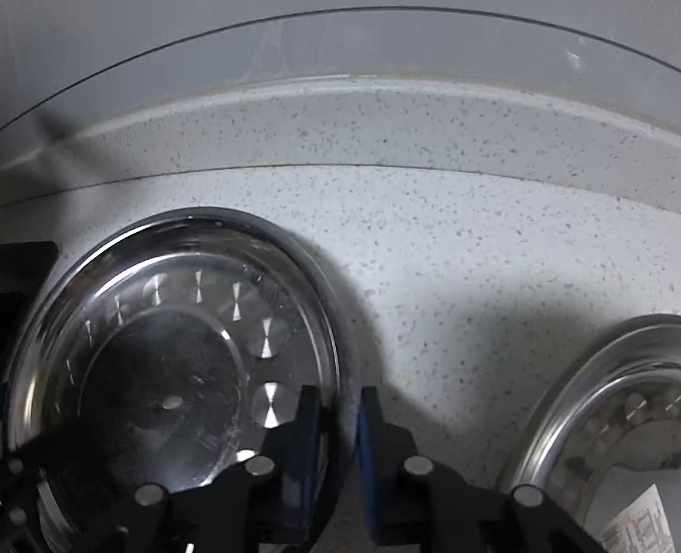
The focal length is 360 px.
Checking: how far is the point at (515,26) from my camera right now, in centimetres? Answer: Depth: 12.0 cm.
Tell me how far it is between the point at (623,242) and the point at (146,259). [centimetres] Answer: My estimate is 24.9 cm.
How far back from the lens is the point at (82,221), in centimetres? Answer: It's roughly 21.9 cm from the lens.
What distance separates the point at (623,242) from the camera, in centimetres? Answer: 14.5 cm.
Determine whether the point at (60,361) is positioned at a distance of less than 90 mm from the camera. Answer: no
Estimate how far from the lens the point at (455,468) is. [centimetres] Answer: 10.6 cm.
